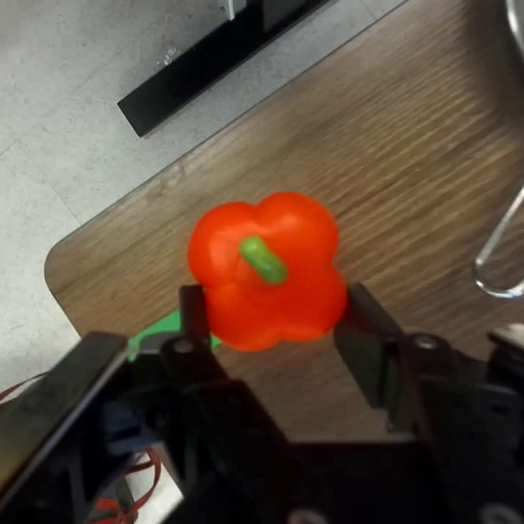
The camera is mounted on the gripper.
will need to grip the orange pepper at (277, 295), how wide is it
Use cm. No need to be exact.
4 cm

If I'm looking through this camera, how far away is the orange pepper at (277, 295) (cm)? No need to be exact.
15 cm

